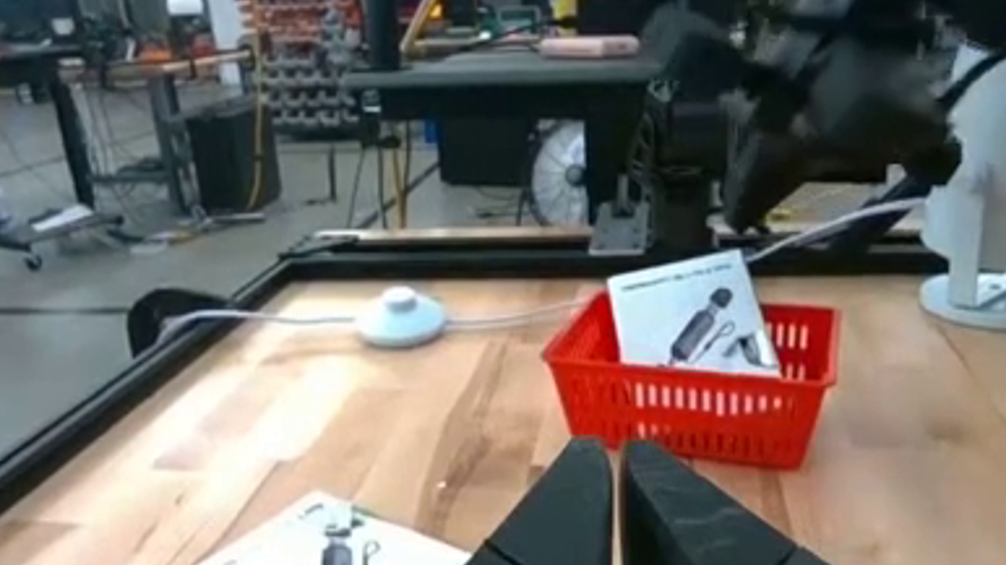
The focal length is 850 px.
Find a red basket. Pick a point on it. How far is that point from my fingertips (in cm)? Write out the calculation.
Where the fingertips would meet: pixel (614, 474), depth ≈ 11.0 cm
Red basket: pixel (718, 415), depth ≈ 46.7 cm
Forward = object depth - fingertip depth = 46.7 - 11.0 = 35.7 cm
Right of the fingertips ≈ 9.0 cm
Down from the fingertips ≈ 3.0 cm
Distance = √(forward² + right² + down²) = √(35.7² + 9.0² + 3.0²) = 36.9 cm
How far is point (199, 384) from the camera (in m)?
0.613
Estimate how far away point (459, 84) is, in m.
1.075
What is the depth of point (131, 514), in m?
0.462
